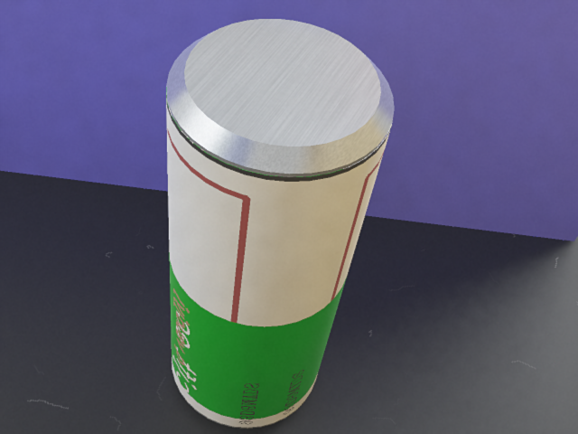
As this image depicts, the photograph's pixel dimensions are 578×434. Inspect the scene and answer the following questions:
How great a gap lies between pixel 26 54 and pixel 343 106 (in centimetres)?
15.4

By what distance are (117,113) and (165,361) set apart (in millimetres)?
98

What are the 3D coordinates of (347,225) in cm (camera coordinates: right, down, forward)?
(1.4, 0.2, 17.6)

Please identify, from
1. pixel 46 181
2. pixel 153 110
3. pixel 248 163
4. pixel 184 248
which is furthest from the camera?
pixel 46 181

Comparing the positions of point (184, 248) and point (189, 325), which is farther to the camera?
point (189, 325)

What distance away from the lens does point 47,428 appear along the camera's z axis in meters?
0.24

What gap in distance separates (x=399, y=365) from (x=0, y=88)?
0.19 metres

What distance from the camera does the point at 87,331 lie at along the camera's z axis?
26.8 cm

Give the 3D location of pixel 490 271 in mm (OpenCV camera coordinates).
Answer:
(86, 23, 308)

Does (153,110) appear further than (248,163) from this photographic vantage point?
Yes

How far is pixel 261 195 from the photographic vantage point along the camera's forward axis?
0.513 feet

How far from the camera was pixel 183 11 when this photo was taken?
24.7 cm

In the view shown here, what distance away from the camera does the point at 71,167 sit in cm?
30.9

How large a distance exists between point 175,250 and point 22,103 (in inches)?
5.02

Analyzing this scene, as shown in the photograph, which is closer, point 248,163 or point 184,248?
point 248,163

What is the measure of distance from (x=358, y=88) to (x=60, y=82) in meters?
0.15

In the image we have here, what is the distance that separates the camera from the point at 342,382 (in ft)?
0.87

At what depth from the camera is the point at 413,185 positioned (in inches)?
11.98

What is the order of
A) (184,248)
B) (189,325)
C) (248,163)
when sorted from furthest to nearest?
1. (189,325)
2. (184,248)
3. (248,163)

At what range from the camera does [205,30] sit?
0.826ft

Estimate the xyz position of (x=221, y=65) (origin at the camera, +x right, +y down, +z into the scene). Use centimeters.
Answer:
(-1.5, -3.5, 16.5)

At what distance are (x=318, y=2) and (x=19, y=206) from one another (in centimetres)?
15.2

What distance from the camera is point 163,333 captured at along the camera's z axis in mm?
271
